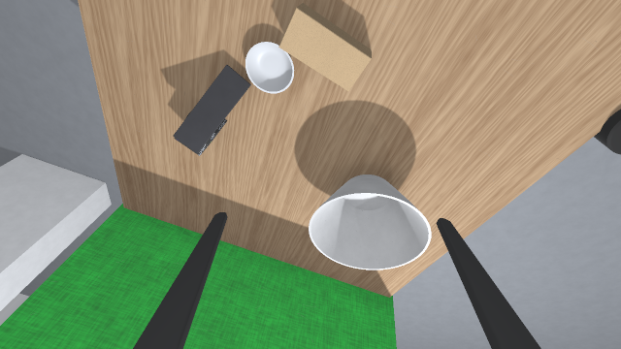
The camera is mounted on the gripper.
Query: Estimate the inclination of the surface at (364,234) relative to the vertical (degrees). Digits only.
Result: 26
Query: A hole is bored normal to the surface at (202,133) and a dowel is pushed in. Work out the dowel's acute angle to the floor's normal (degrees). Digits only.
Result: 28
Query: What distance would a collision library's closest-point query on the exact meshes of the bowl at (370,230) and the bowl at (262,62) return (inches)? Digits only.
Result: 7.8
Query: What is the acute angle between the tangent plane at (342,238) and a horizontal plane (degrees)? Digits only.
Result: 64
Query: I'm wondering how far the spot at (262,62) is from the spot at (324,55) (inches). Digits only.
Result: 4.6
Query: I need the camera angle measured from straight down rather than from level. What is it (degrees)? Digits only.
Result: 40
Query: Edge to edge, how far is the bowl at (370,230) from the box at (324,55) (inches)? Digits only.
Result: 6.2
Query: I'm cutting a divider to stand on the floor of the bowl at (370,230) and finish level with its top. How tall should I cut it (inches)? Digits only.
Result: 4.5
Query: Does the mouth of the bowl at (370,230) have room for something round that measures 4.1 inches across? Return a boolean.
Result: True
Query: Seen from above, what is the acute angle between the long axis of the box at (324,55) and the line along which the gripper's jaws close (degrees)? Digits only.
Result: 28
